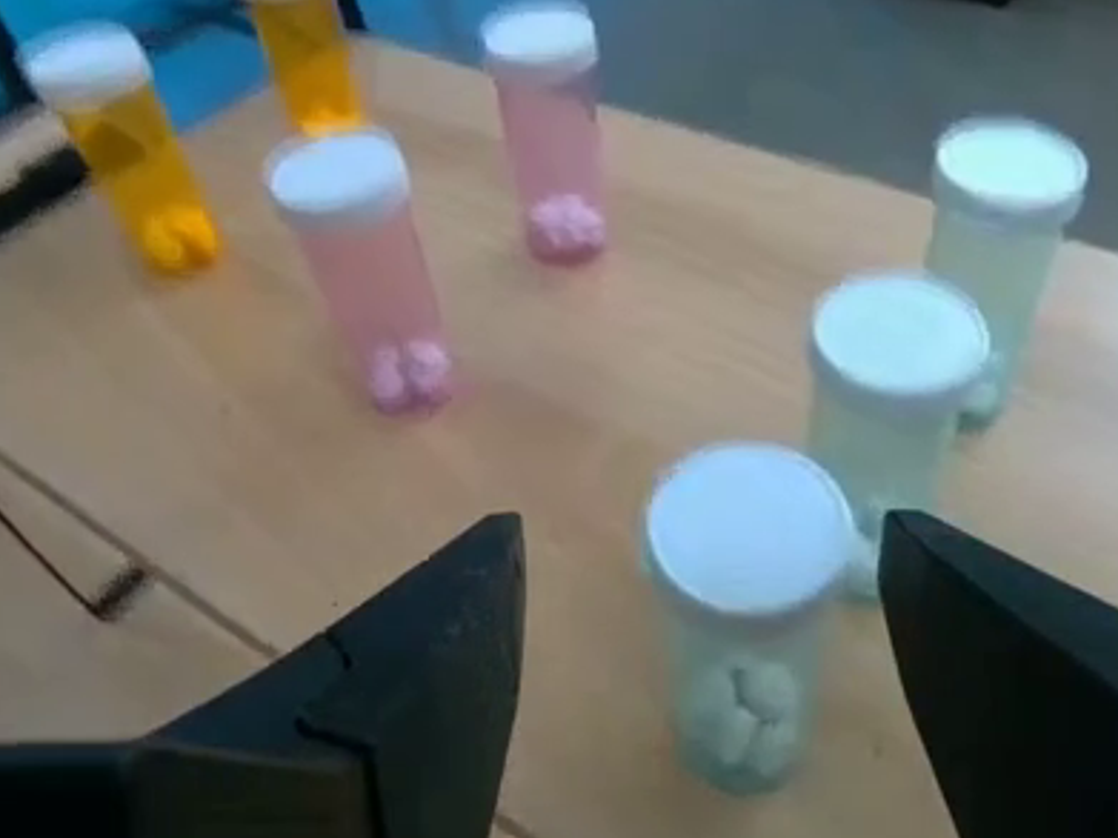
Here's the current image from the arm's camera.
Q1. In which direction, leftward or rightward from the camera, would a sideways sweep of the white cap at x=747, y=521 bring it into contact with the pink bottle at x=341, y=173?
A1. Leftward.

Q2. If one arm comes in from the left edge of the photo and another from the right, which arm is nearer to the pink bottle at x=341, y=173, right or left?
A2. Left.

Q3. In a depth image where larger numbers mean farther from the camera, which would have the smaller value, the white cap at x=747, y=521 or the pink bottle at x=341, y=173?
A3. The white cap.

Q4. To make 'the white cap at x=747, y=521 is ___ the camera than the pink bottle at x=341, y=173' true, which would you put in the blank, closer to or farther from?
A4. Closer to.

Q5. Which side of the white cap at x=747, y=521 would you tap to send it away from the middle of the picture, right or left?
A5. Left.

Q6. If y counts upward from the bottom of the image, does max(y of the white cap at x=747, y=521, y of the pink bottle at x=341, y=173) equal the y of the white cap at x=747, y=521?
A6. No.

